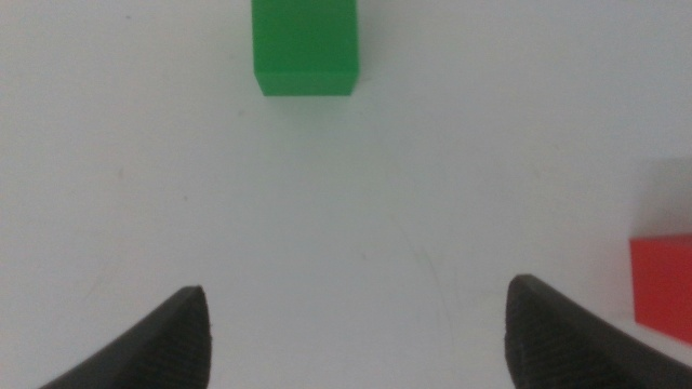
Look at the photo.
- To keep a tool well away from the red cube near column 662, row 253, on which side of the green block near column 304, row 28 should it wait, left or right in the image?
- left
- Splitting the picture with one vertical line so the green block near column 304, row 28 and the red cube near column 662, row 253 land on different sides, which side gets the red cube near column 662, row 253: right or left?
- right
- Scanning the photo from top to bottom, which of the green block near column 304, row 28 or the red cube near column 662, row 253 would you reach last?
- the red cube
